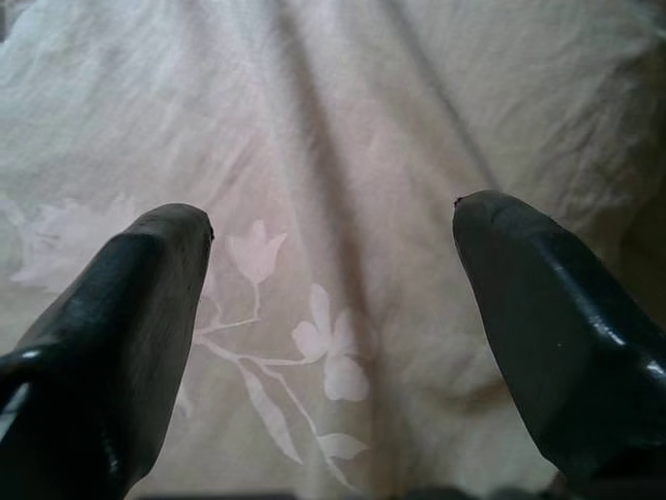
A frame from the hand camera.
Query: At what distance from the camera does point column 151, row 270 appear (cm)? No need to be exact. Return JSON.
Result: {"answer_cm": 7}
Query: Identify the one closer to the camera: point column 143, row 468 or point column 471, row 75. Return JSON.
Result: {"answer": "point column 143, row 468"}
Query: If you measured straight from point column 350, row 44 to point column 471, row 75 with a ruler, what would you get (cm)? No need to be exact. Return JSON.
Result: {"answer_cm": 5}
